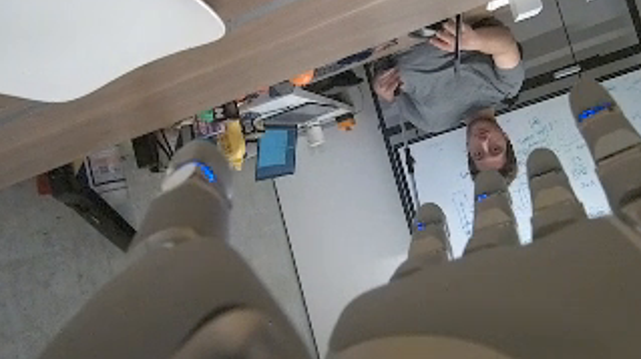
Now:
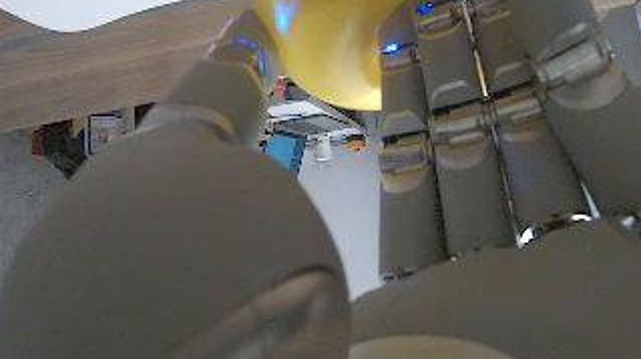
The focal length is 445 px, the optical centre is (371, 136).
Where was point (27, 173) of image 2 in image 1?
[37, 213]
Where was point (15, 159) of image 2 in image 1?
[24, 202]
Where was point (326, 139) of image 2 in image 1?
[316, 124]
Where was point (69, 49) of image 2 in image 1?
[65, 109]
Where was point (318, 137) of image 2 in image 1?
[308, 124]
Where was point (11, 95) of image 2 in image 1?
[17, 153]
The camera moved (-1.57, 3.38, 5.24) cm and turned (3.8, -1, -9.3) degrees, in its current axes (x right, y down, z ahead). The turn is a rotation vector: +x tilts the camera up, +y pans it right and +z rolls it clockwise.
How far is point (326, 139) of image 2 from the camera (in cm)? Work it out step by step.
In image 1: (316, 124)
Lens distortion: small
Corrected for the turn = (316, 124) rotated by (-3.8, 1, 9.3) degrees = (324, 145)
Parallax in y = 145 - 139 = 6 px, too small to triangulate
Depth ≈ 231.2 cm
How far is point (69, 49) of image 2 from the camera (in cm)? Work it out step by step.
In image 1: (65, 109)
Lens distortion: small, but non-square pixels can throw off triangulation
Depth ≈ 48.7 cm
